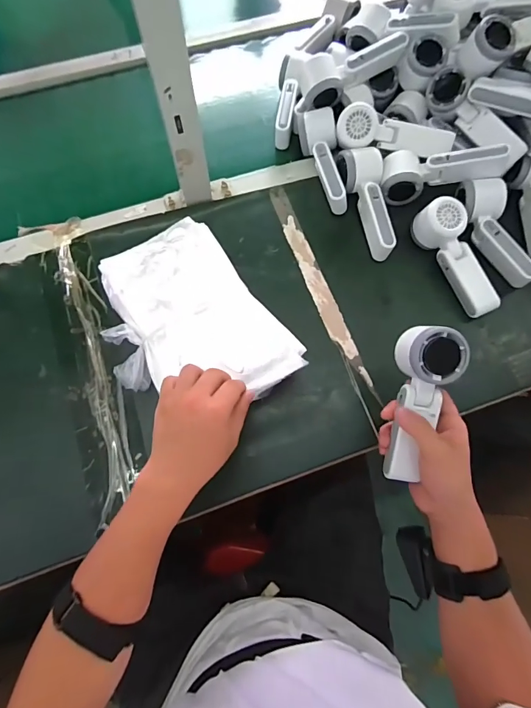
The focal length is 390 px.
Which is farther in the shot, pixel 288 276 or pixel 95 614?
pixel 288 276

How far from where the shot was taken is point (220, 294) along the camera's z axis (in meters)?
0.485

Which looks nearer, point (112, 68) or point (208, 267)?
point (208, 267)

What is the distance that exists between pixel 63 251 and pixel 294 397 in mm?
385

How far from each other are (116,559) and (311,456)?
23.5 centimetres

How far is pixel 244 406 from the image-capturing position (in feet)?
1.348

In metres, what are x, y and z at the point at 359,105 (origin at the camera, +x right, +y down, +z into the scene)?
(0.134, -0.353, 0.559)

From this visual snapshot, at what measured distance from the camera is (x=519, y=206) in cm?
59.7

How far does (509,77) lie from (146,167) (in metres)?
0.555

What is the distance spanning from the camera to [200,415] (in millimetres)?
364

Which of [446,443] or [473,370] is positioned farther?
[473,370]

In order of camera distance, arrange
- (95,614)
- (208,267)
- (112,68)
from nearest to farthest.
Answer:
(95,614), (208,267), (112,68)

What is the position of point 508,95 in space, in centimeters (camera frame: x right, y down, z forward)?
(32.6, -34.6, 52.7)

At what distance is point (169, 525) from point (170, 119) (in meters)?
0.432

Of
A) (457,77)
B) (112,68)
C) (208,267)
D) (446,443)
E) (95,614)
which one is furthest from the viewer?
(112,68)

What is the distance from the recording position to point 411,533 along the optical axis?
44.7 cm

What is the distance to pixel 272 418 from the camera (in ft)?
1.612

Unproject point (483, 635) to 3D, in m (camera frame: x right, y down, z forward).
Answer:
(0.204, 0.264, 0.369)

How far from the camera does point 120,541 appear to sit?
347mm

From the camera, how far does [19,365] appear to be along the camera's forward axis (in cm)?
50.6

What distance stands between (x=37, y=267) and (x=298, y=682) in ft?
1.919

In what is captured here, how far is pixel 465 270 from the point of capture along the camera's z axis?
21.01 inches

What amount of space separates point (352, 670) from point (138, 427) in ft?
1.096
